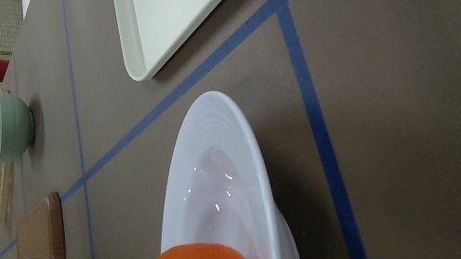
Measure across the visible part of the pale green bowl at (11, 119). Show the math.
Real size ≈ 11.6 cm
Edge pixels: (12, 95), (12, 160)
Apparent size = 160 - 95 = 65 px
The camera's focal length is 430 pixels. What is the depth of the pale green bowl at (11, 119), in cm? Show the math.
Depth = focal length × real size / apparent size = 430 × 11.6 / 65 = 76.7 cm
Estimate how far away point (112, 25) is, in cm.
46.3
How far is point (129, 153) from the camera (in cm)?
42.6
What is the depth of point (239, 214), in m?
0.23
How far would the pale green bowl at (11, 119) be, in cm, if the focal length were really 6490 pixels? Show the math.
Depth = focal length × real size / apparent size = 6490 × 11.6 / 65 = 1158.2 cm
